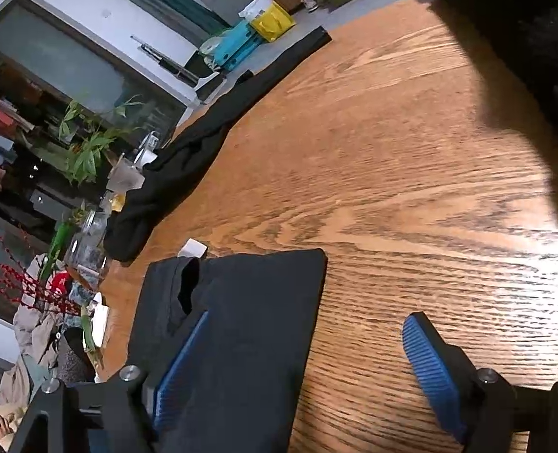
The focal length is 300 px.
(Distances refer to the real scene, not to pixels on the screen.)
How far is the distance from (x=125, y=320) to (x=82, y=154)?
51.9 centimetres

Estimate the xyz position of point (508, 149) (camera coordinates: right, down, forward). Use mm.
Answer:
(165, -57, 167)

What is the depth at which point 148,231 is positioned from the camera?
1.920 feet

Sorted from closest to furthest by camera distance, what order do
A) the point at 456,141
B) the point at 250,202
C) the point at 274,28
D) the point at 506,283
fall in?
1. the point at 506,283
2. the point at 456,141
3. the point at 250,202
4. the point at 274,28

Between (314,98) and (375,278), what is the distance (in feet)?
0.91

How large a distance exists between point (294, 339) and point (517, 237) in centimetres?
17.8

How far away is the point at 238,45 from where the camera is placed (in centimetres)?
235.0

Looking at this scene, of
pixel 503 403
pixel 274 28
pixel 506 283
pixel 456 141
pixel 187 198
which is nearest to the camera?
pixel 503 403

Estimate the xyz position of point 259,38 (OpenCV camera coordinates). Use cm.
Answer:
(-20.4, -165.9, 229.1)

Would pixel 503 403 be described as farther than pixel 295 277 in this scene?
No

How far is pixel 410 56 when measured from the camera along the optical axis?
288 mm

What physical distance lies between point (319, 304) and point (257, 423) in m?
0.11

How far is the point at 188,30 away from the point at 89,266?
2914mm

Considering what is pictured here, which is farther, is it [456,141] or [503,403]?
[456,141]

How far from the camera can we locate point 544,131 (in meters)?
0.15

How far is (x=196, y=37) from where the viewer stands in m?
2.67

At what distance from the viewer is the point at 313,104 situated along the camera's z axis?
0.38 meters

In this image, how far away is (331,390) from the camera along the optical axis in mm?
187

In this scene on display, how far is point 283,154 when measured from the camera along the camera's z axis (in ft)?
1.21

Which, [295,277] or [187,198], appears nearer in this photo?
[295,277]

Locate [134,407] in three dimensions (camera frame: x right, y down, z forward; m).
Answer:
(-0.040, 0.048, 0.064)

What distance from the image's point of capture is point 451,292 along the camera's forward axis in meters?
0.16

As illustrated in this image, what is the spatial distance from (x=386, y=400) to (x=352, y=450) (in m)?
0.04
